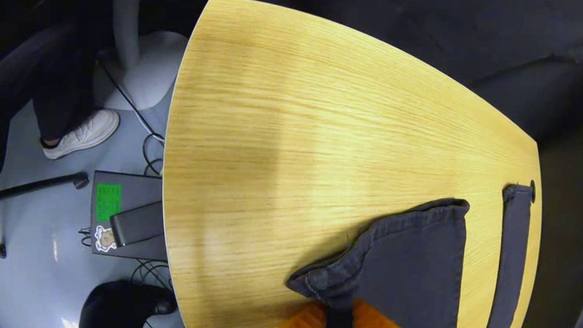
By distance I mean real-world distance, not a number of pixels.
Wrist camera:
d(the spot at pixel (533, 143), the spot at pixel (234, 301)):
69.7 cm
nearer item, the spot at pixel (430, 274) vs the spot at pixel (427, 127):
the spot at pixel (430, 274)
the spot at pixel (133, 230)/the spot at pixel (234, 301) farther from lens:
the spot at pixel (133, 230)
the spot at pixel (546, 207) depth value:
40.3 cm
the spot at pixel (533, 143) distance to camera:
41.5 cm
